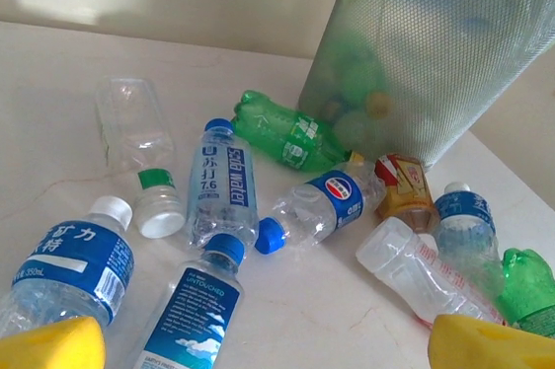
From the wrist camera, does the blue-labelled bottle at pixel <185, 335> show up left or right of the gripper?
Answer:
left
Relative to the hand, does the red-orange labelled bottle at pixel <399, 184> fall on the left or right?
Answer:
right
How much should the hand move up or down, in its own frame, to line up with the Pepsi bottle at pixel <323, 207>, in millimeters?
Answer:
95 down
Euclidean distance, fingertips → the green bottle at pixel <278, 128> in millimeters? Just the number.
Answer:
354
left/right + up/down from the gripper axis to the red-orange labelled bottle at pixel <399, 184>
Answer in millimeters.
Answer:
149 to the right and 104 down
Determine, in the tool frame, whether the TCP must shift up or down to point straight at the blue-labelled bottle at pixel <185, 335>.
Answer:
down
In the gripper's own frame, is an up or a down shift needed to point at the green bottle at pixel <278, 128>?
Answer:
down
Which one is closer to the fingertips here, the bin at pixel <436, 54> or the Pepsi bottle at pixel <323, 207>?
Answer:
Pepsi bottle
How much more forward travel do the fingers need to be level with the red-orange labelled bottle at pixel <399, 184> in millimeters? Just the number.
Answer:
315
